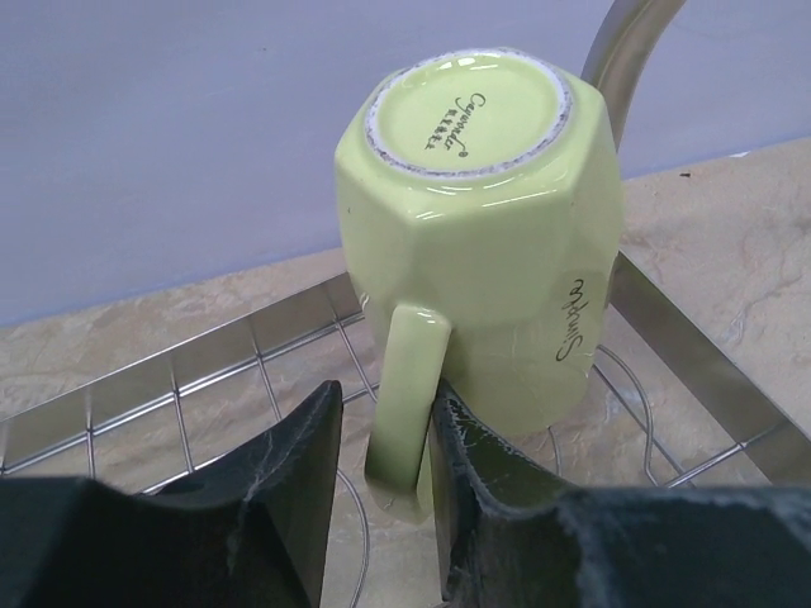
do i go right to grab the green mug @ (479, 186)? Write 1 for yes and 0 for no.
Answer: 1
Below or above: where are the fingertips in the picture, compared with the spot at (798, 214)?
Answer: below
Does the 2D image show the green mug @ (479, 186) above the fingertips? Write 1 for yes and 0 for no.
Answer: 1
